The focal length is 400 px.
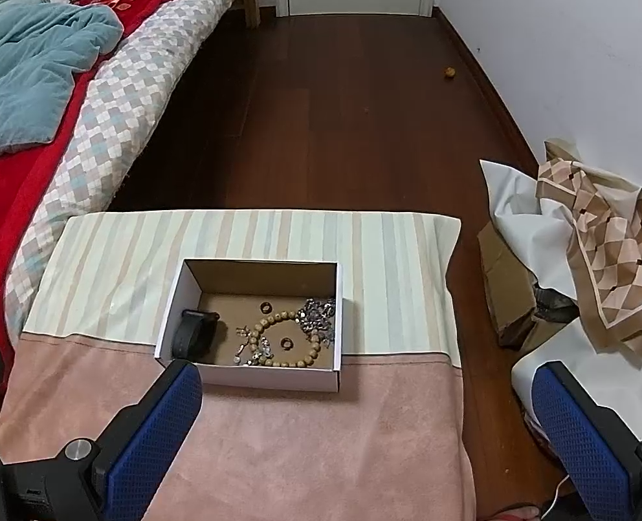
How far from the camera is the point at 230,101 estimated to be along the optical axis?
151.1cm

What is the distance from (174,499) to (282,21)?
7.740ft

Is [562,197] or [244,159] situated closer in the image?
[562,197]

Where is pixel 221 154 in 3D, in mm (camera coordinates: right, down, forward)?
(-349, -363, 1320)

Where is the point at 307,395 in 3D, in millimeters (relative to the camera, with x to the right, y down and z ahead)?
(-17, 143, 407)

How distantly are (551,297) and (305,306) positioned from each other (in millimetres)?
561

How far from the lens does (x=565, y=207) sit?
792 millimetres

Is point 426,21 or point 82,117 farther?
point 426,21

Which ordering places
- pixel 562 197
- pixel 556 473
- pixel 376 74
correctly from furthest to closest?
pixel 376 74 > pixel 562 197 > pixel 556 473

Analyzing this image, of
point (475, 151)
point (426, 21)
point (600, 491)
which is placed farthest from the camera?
point (426, 21)

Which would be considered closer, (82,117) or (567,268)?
(82,117)

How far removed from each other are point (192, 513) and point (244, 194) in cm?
98.5

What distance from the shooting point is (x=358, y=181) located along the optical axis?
121.5 cm

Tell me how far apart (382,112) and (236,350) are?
123.7 cm

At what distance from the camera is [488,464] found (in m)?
0.72

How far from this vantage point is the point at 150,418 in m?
0.09

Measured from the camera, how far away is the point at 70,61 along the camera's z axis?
69.2 centimetres

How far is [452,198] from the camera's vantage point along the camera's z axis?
1161 millimetres

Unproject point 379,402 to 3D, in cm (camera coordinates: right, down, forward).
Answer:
(5.9, 15.0, 39.8)

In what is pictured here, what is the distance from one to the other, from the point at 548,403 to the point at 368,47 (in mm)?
2009

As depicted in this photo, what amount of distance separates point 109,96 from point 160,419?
0.87m

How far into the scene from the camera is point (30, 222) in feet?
1.71

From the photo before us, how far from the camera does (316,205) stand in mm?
1165
